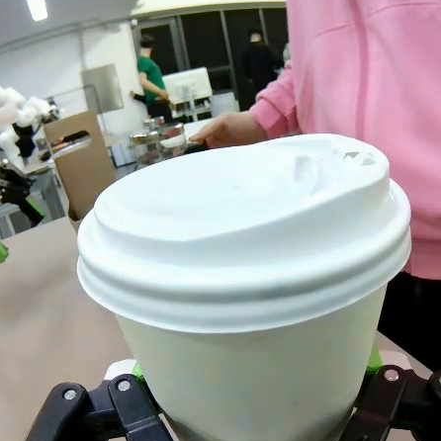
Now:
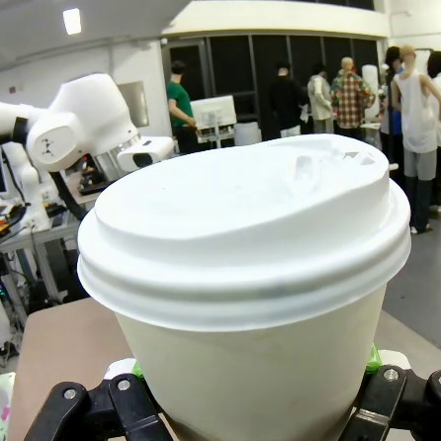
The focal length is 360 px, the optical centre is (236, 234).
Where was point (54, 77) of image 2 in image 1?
[25, 67]
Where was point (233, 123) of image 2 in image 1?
[209, 95]
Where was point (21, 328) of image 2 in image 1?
out of view
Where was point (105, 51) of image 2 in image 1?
[75, 37]
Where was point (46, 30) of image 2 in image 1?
[12, 17]
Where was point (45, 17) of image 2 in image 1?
[9, 2]
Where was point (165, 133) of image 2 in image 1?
[141, 115]
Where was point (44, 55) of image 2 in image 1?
[13, 47]
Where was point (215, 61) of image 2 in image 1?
[187, 38]
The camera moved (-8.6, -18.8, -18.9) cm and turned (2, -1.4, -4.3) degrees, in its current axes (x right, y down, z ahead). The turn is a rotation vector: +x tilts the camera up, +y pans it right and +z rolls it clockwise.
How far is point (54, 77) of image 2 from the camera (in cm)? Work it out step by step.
In image 1: (25, 67)
Lens distortion: too large to triangulate
Estimated depth ≈ 510.8 cm
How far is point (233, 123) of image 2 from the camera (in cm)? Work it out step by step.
In image 1: (209, 95)
Lens distortion: too large to triangulate
Estimated depth ≈ 502.4 cm
